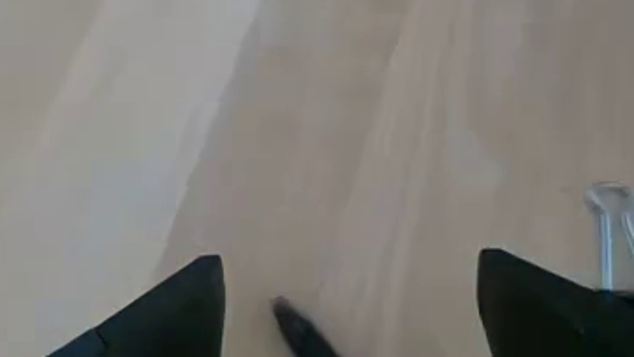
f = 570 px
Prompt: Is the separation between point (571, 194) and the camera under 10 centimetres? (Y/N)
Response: N

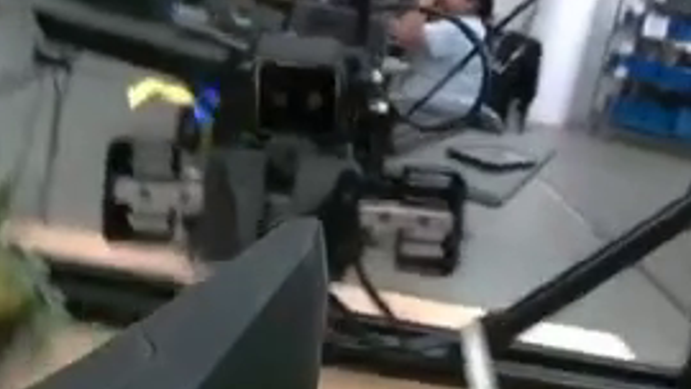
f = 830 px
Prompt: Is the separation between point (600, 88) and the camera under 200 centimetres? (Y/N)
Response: N

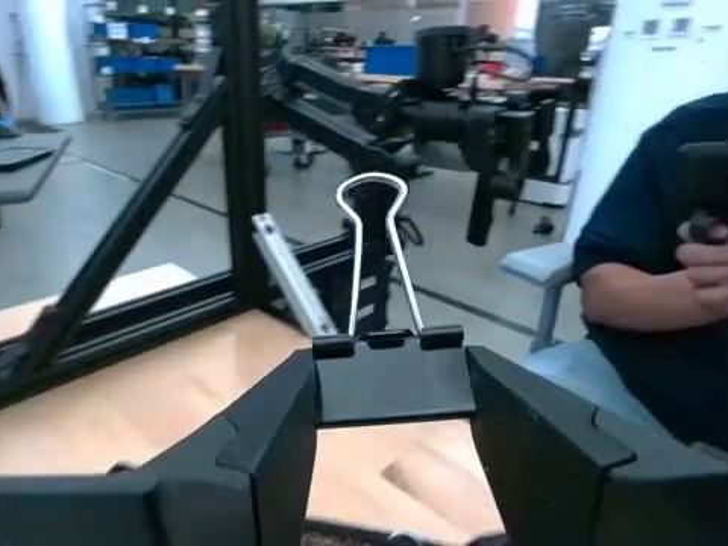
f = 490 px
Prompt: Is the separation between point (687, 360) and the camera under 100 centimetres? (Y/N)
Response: Y

